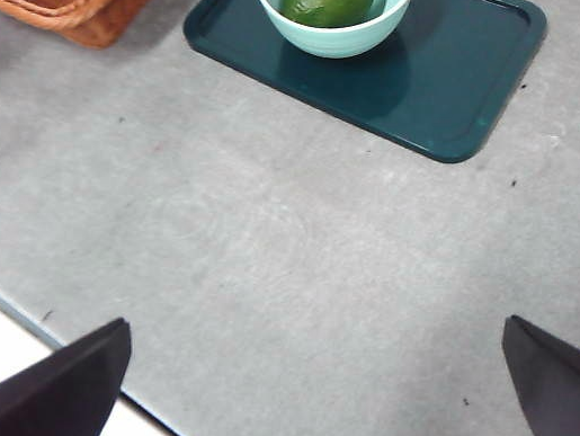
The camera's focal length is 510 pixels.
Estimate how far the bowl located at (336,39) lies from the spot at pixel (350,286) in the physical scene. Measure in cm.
I'd say 17.0 centimetres.
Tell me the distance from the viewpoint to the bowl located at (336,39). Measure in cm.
The bowl located at (336,39) sits about 35.1 centimetres away.
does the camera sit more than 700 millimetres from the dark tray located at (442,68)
no
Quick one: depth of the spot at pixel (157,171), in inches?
That's 15.2 inches.
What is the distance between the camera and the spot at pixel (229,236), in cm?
About 35.7 centimetres.
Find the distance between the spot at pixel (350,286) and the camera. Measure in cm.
Its depth is about 33.0 centimetres.
